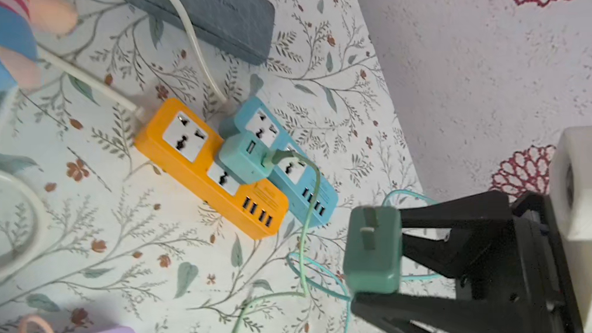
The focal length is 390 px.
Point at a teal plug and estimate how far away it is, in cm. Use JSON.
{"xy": [375, 239], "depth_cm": 19.8}
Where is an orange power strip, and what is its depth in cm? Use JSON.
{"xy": [176, 139], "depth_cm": 34.6}
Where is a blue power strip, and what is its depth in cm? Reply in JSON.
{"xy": [254, 118], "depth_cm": 40.1}
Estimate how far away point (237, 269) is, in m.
0.401
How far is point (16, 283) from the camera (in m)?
0.277
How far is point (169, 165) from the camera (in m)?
0.355
